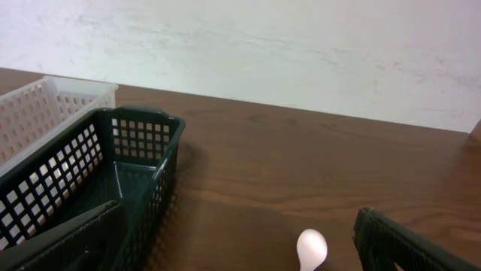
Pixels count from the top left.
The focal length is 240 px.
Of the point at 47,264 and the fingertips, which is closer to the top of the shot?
the fingertips
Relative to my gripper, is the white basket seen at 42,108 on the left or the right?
left
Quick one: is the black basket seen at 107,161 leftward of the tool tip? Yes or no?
yes
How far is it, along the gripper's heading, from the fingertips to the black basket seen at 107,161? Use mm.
227 millimeters
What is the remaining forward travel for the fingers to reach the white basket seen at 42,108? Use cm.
28.2 centimeters
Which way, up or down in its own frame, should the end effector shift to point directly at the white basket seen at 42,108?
down
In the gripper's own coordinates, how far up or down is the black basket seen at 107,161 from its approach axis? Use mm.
down: 108 millimeters
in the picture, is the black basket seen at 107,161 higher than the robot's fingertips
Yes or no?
yes
